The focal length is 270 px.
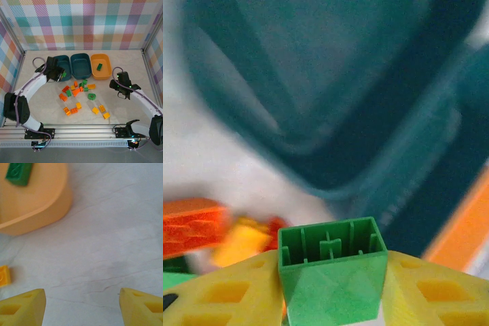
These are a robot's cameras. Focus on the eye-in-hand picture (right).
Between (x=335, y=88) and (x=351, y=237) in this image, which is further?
(x=335, y=88)

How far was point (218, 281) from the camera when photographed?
0.070m

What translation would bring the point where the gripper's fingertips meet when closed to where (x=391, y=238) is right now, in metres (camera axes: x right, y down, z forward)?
(0.081, 0.060, 0.242)

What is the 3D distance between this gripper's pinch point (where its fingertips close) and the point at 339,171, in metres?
0.122

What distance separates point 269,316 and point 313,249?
0.026 meters

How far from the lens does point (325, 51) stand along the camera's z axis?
0.219 meters

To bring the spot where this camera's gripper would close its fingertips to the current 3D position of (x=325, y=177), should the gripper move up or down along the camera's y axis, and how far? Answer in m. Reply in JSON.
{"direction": "up", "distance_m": 0.024}

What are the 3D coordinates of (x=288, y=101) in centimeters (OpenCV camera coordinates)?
(-3.0, -4.9, 21.4)

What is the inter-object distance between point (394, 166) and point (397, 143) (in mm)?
126

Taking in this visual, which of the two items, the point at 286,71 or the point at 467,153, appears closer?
the point at 286,71

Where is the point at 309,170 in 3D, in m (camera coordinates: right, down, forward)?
(-0.013, 0.006, 0.214)

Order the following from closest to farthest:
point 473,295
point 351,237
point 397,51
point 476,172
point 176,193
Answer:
point 473,295 < point 351,237 < point 176,193 < point 397,51 < point 476,172

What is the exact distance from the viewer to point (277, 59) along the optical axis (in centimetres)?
19.8

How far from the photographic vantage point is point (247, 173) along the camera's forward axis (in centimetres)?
21.6

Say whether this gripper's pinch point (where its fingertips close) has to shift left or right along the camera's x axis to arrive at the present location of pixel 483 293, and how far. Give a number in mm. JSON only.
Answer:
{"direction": "right", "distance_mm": 35}

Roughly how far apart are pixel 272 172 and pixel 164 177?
0.080 metres

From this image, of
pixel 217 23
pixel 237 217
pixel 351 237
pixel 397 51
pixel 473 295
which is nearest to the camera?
pixel 473 295

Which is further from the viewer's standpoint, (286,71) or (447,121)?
(447,121)

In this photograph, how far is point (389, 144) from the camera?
20.7cm

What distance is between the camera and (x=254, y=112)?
0.654ft

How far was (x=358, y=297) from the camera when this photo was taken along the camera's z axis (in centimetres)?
8.7

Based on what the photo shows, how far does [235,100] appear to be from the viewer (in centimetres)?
18.8

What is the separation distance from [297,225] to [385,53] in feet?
0.623

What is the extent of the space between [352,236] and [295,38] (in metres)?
0.165

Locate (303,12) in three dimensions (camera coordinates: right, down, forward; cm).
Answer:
(-1.7, -11.2, 19.7)

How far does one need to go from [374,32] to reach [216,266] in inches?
9.80

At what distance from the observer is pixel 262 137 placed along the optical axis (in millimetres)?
206
